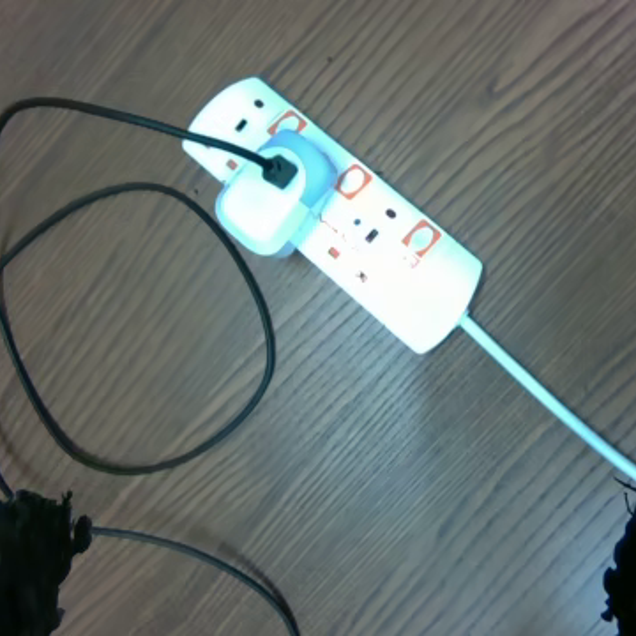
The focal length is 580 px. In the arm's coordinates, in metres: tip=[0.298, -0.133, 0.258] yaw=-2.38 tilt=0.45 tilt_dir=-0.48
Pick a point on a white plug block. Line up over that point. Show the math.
White plug block: at (396, 262)
Where the gripper would land: (418, 369)
Offset right in the picture ≈ -0.012 m
Offset up in the picture ≈ 0.065 m
Picture right, in the arm's axes = (cos(yaw), sin(yaw)) = (cos(-2.38), sin(-2.38)) = (-0.724, -0.690)
Picture up, in the arm's axes = (-sin(yaw), cos(yaw)) = (0.690, -0.724)
Move = offset right × picture right + offset up × picture up = -0.012 × (-0.724, -0.690) + 0.065 × (0.690, -0.724) = (0.054, -0.039) m
New position = tip + move = (0.298, -0.133) + (0.054, -0.039) = (0.352, -0.172) m
Length of the move = √(0.054² + (-0.039)²) = 0.067 m
Already lined up (within 0.02 m)? 0.067 ≥ 0.02, so no
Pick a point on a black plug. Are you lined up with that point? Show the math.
Black plug: at (278, 174)
Where the gripper would land: (418, 369)
Offset right in the picture ≈ -0.071 m
Offset up in the picture ≈ 0.109 m
Picture right, in the arm's axes = (cos(yaw), sin(yaw)) = (cos(-2.38), sin(-2.38)) = (-0.724, -0.690)
Picture up, in the arm's axes = (-sin(yaw), cos(yaw)) = (0.690, -0.724)
Move = offset right × picture right + offset up × picture up = -0.071 × (-0.724, -0.690) + 0.109 × (0.690, -0.724) = (0.127, -0.030) m
New position = tip + move = (0.298, -0.133) + (0.127, -0.030) = (0.425, -0.163) m
Length of the move = √(0.127² + (-0.030)²) = 0.130 m
Lined up (within 0.02 m)? 0.130 ≥ 0.02, so no
